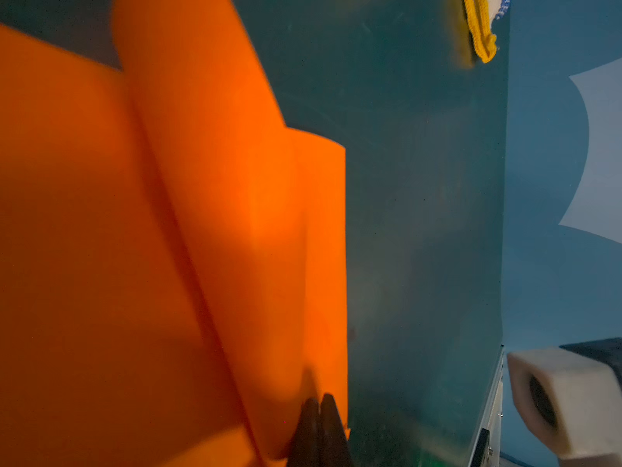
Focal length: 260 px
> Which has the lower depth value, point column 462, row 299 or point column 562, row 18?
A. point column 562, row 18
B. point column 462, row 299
B
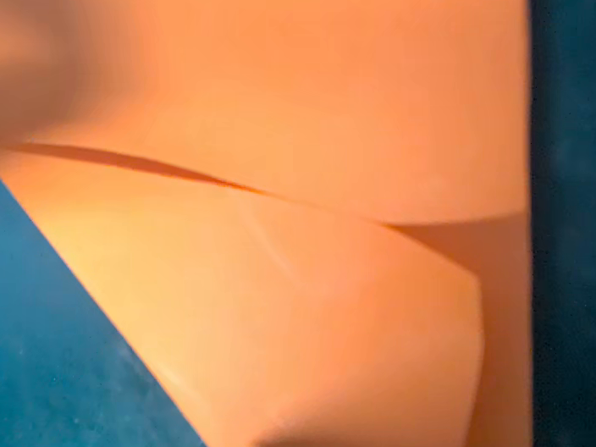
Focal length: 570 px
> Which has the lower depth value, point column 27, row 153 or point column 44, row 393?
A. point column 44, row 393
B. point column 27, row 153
B
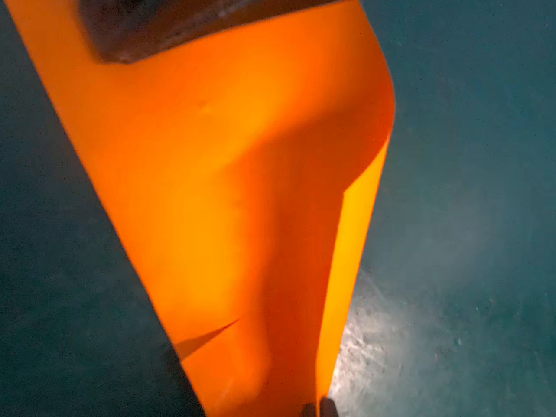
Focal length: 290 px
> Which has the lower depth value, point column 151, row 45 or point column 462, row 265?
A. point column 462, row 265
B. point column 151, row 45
B
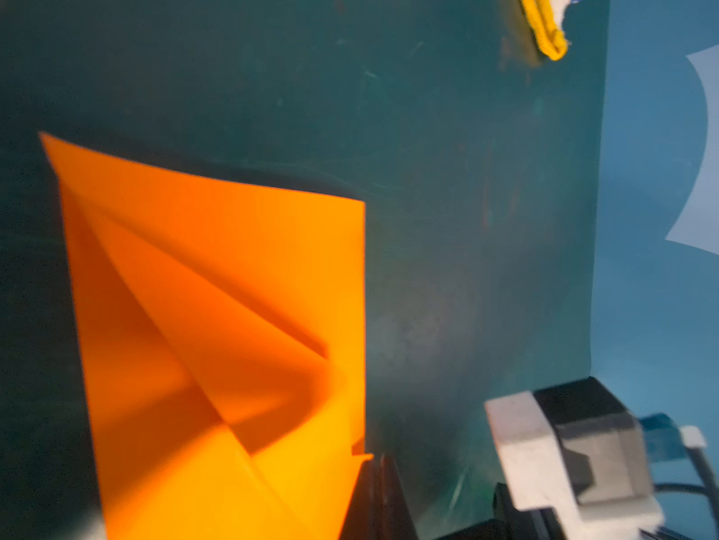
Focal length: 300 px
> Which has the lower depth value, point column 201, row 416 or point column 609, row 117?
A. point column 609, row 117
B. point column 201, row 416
B
